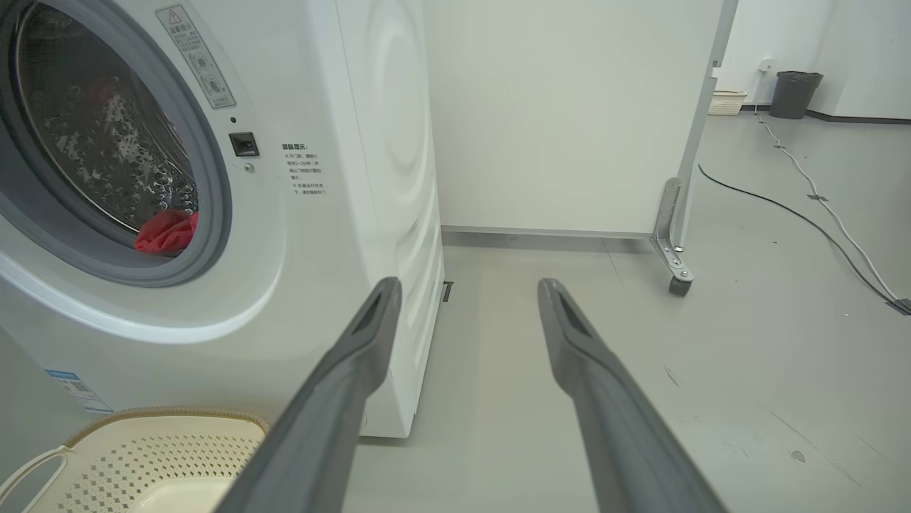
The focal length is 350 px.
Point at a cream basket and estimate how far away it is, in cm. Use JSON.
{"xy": [142, 442], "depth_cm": 46.8}
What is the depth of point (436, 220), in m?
0.79
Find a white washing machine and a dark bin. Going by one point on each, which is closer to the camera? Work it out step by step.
White washing machine: at (370, 177), depth ≈ 35.9 cm
Dark bin: at (793, 92), depth ≈ 215.7 cm
Comparison: 35.9 < 215.7
Answer: white washing machine
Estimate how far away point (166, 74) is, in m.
0.28
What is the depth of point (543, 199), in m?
0.91
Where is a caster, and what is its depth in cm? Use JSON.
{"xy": [680, 286], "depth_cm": 80.3}
